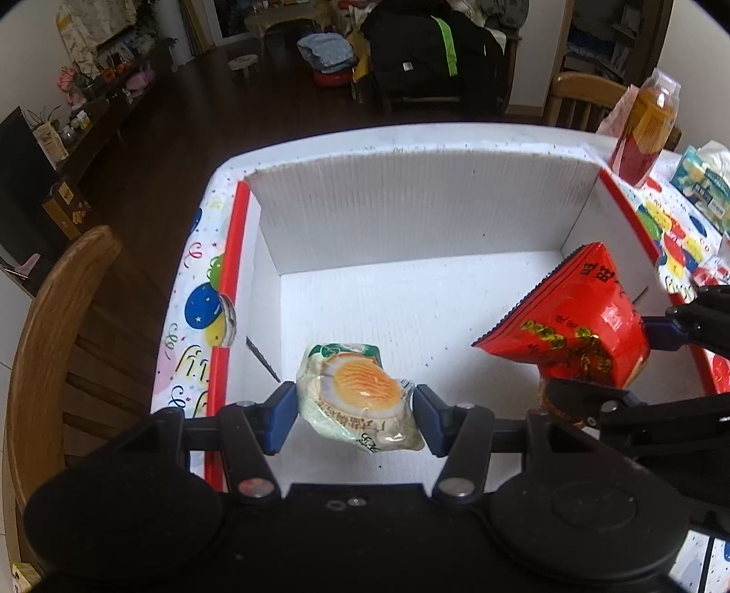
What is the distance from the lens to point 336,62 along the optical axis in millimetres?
1849

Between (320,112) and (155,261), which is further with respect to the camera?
(320,112)

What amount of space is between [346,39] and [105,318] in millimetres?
2407

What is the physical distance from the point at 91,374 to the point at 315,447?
1.205m

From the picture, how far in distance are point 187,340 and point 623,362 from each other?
0.309 meters

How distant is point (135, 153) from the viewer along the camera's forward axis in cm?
186.5

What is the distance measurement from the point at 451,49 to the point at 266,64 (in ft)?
6.411

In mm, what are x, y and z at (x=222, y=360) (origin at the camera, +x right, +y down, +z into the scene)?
(-62, 23, 147)

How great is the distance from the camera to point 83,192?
170.5 cm

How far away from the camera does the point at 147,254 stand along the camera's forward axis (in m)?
1.334

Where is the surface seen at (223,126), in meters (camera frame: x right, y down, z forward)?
(-0.883, -1.202, 1.867)

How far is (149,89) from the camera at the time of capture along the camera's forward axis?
92.79 inches

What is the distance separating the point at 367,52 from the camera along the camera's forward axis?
1.430m

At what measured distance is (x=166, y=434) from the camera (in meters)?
0.077

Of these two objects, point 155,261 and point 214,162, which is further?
point 214,162

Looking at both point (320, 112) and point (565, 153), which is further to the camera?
point (320, 112)

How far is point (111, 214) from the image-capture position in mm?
1528

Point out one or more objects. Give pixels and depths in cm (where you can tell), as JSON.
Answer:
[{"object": "orange-and-red wrapped bottle", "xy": [645, 128]}, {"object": "black jacket", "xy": [429, 50], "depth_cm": 131.2}, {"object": "tissue pack", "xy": [705, 182]}, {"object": "clear egg packet", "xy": [356, 397]}, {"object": "white corrugated box", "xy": [410, 210], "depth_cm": 25.0}]
